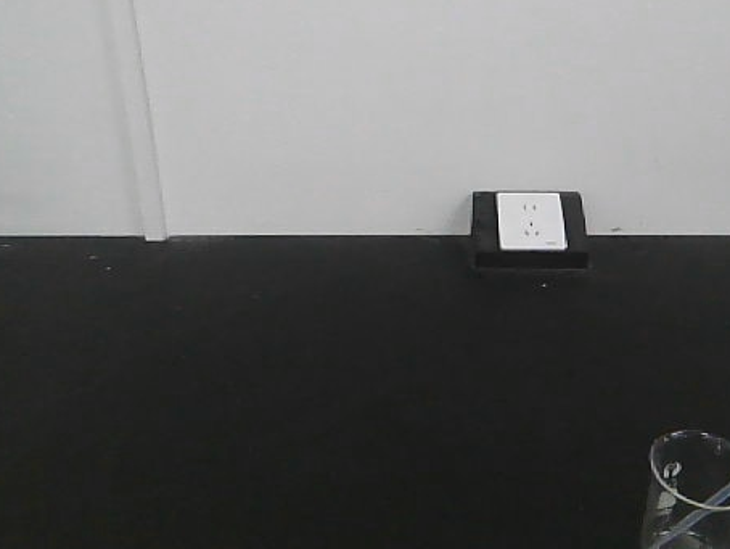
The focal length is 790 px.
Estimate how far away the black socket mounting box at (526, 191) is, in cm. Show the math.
Endpoints: (471, 192), (582, 190)
Real size ≈ 15.0 cm
Apparent size = sqrt((582 - 471)^2 + (192 - 190)^2) = 111 px
Distance = focal length * real size / apparent size = 790 * 15.0 / 111 = 106.8 cm
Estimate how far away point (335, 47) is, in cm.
99.4
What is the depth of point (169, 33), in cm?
98.7
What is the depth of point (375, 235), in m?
1.105
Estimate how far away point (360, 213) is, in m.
1.093
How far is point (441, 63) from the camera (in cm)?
100.4
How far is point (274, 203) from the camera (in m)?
1.084
